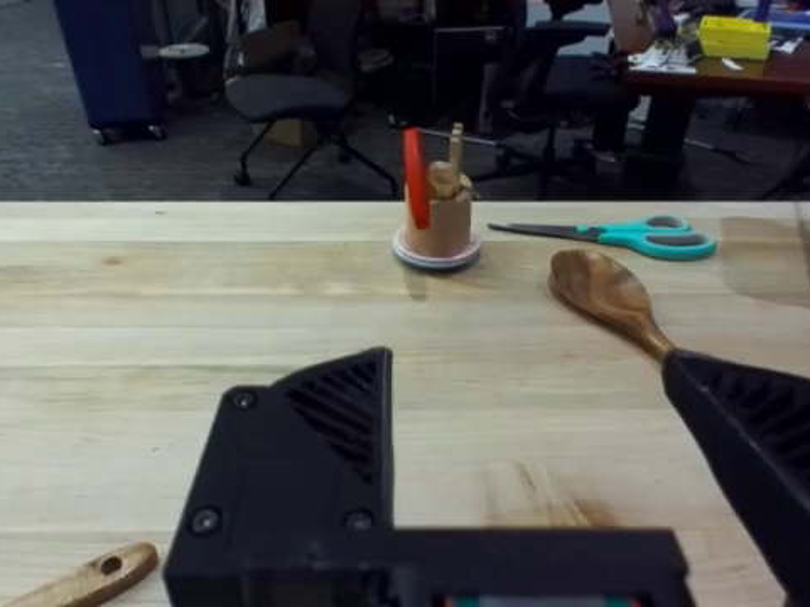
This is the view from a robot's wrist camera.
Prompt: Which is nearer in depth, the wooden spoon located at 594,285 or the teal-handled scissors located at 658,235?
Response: wooden spoon

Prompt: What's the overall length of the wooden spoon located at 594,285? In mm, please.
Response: 102

